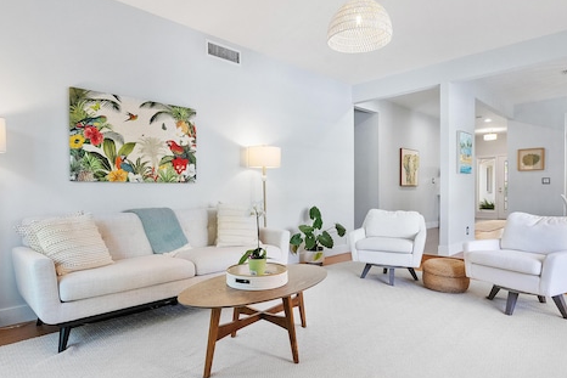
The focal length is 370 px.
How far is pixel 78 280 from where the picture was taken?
2457 mm

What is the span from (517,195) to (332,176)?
14.6ft

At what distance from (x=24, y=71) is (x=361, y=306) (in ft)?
11.3

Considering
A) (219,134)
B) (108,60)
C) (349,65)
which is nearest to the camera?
(108,60)

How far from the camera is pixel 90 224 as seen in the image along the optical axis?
293 cm

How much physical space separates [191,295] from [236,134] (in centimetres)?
272

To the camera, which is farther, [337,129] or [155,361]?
[337,129]

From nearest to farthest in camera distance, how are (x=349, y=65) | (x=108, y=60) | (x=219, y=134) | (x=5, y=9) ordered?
(x=5, y=9) → (x=108, y=60) → (x=219, y=134) → (x=349, y=65)

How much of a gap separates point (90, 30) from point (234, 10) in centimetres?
132

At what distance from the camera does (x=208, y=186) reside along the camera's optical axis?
14.0 feet

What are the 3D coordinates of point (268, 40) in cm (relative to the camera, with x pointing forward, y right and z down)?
(439, -18, -174)

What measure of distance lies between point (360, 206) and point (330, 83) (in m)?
2.70

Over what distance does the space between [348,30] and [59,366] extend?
2.91 m

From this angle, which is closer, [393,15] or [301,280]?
[301,280]

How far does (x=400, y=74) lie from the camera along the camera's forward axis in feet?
18.0

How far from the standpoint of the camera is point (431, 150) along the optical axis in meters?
8.85

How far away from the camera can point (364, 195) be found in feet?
24.2

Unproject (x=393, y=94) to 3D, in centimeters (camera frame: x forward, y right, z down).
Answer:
(560, 166, -143)

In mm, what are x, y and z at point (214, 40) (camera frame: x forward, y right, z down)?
(4318, -788, -1707)

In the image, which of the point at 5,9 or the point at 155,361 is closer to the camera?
the point at 155,361

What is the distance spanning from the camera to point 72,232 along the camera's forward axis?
2.74 m

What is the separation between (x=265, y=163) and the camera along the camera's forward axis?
14.3 ft

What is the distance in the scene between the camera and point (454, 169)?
16.7 ft
